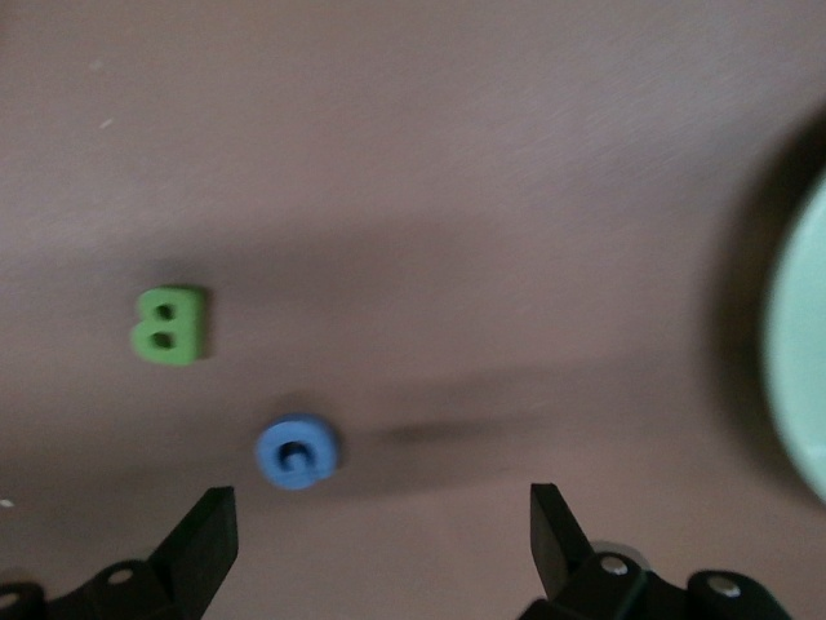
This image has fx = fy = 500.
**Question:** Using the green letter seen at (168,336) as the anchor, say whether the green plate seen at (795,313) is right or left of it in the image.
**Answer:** Right

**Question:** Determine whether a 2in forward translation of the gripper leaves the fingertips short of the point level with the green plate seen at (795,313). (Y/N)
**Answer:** N

